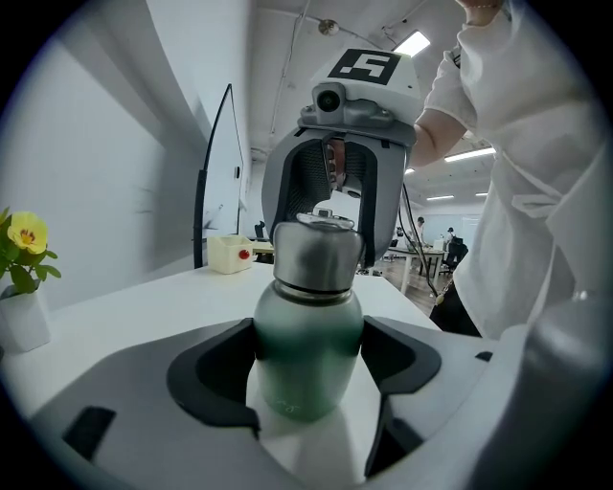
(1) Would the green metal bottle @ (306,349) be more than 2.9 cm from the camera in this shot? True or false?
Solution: true
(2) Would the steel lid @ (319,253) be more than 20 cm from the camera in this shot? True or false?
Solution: false
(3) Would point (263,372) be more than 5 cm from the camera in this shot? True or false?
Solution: true
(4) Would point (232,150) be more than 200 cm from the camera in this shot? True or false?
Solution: false
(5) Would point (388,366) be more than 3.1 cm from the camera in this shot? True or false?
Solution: true
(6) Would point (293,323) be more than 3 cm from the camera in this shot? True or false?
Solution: true
